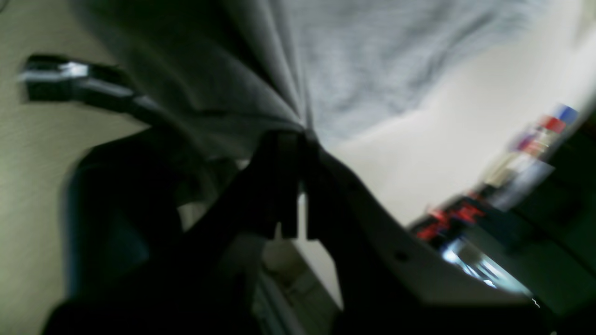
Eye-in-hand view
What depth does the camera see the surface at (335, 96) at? Roughly 186mm.
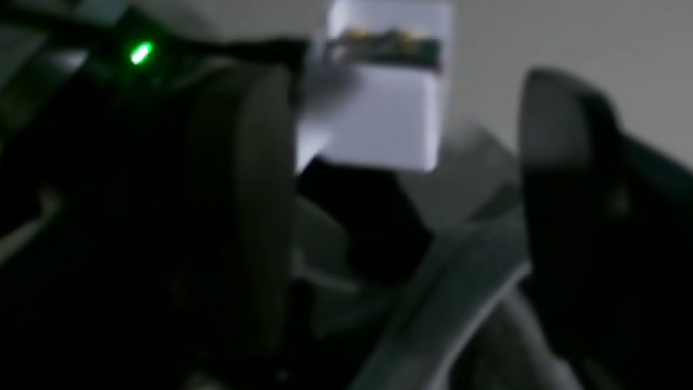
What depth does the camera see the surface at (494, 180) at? Roughly 294mm.
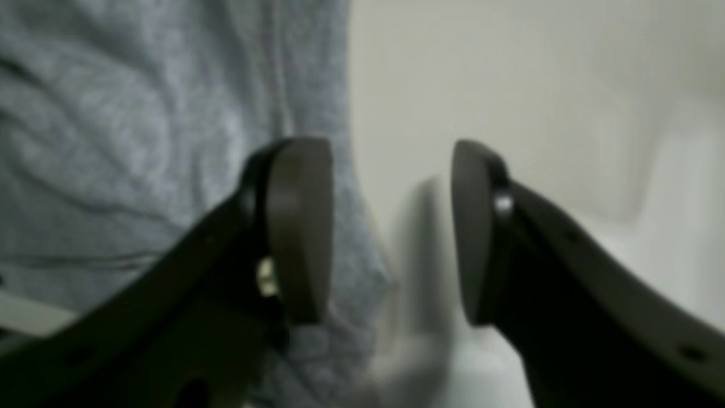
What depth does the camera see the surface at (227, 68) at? Roughly 159mm.
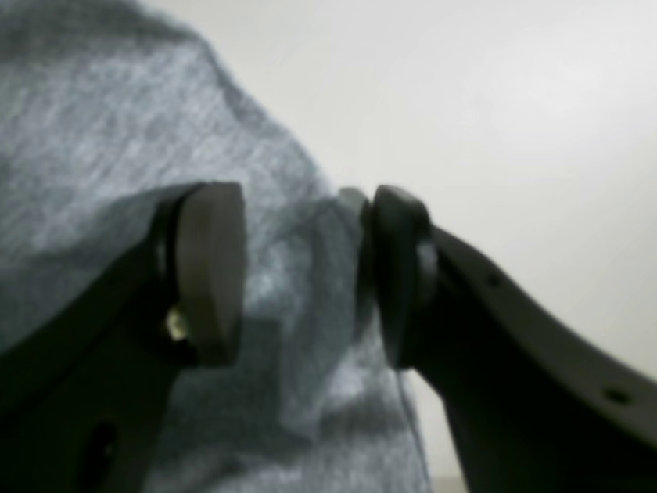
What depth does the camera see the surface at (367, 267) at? Roughly 115mm.
